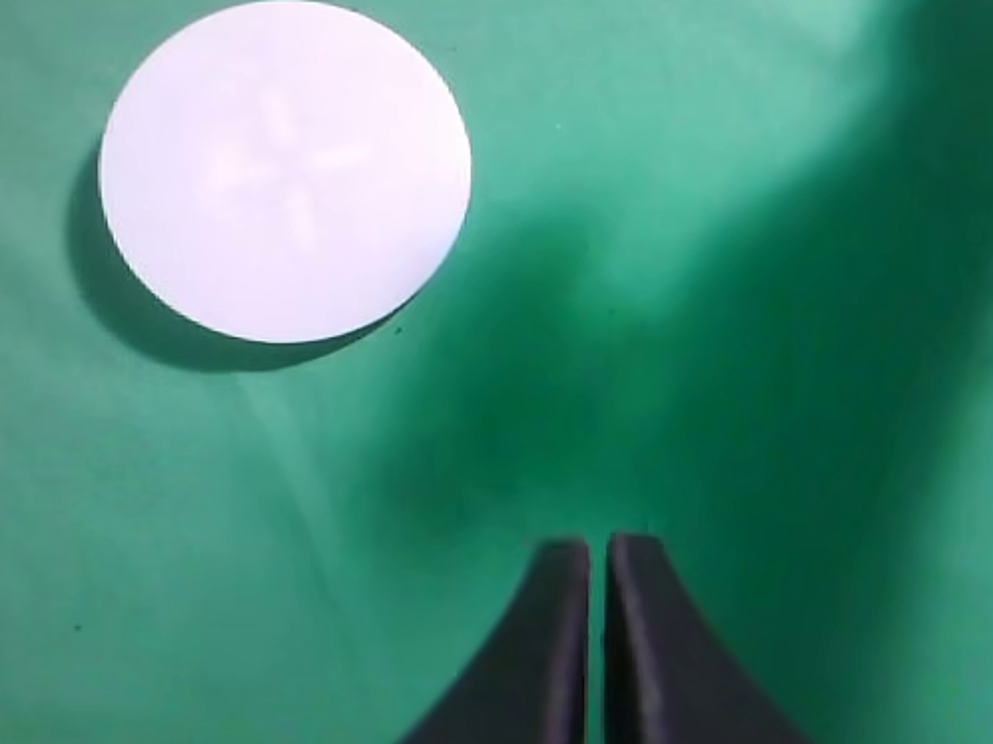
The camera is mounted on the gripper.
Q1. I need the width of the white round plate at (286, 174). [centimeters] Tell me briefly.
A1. Edge to edge, the white round plate at (286, 174) spans 11.9 centimeters.

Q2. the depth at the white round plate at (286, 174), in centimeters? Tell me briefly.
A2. The white round plate at (286, 174) is at a depth of 32.7 centimeters.

